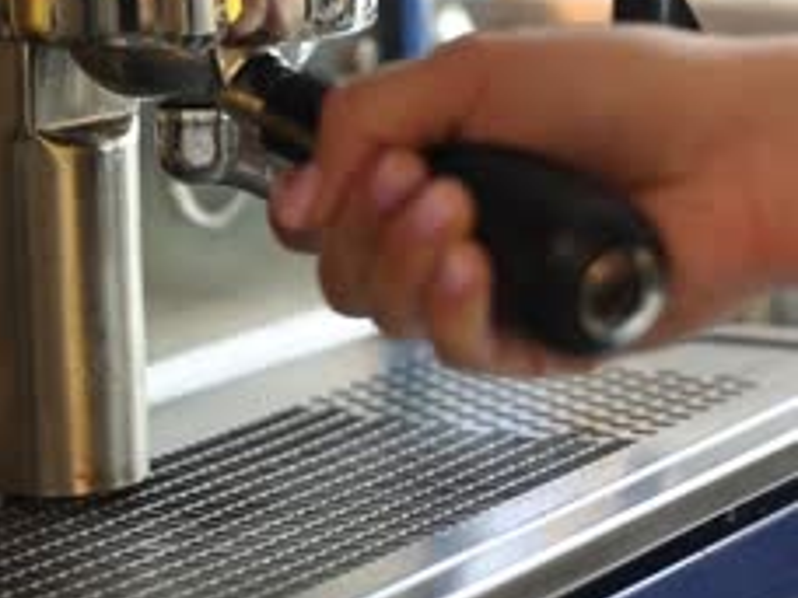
Question: At what distance from the camera does the black portafilter handle at pixel (523, 225) appear? (in centimetres)
Answer: 96.1

